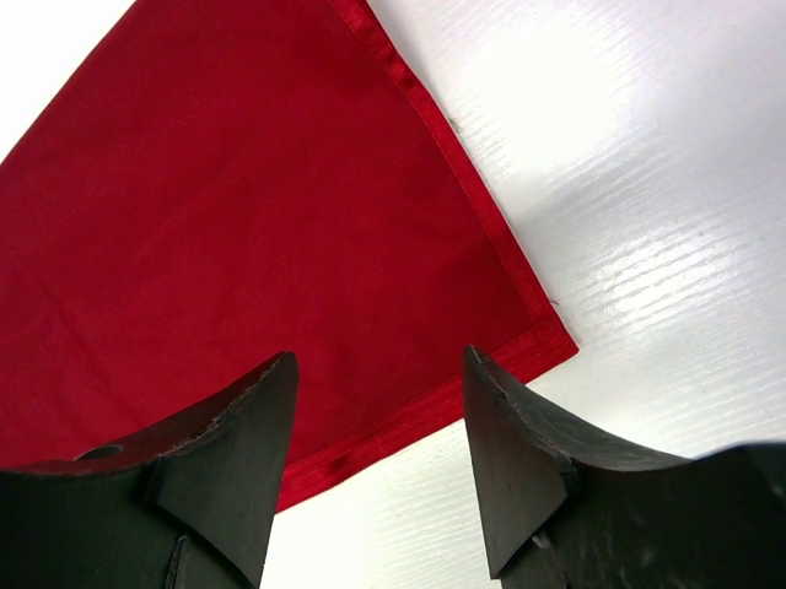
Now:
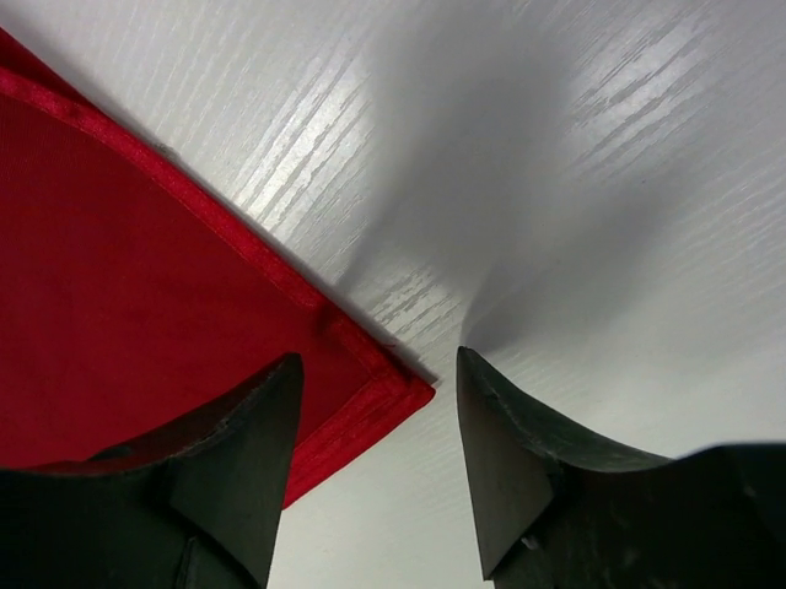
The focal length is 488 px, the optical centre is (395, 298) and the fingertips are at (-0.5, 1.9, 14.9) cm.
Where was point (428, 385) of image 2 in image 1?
[574, 344]
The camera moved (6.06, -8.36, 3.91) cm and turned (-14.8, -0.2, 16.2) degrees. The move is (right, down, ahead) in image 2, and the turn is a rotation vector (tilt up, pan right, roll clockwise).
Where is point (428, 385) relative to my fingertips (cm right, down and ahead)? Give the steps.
In image 1: (574, 344)
Lens distortion: small
Corrected for the turn = (574, 344) rotated by (14.8, 0.2, -16.2) degrees = (568, 165)
Disparity in y = 165 − 385 = -220 px
Pixels from centre = 165 − 298 = -133 px
Depth = (focal length × move down − pixels from centre × move ahead) ÷ disparity = (488 × (-8.36) − (-133) × 3.91) ÷ (-220) = (-4079.68 − (-520.03)) ÷ (-220) = -3559.65 ÷ (-220) = 16.2 cm
Right of the camera = (x − centre x) × depth ÷ focal length = (428 − 395) × 16.2 ÷ 488 = 1.1 cm
Down from the camera = (y − centre y) × depth ÷ focal length = (385 − 298) × 16.2 ÷ 488 = 2.9 cm
From the fingertips = (right, down, depth) − fingertips = (1.1, 2.9, 16.2) − (-0.5, 1.9, 14.9) = (1.6, 1.0, 1.3) cm
Between the fingers? maybe
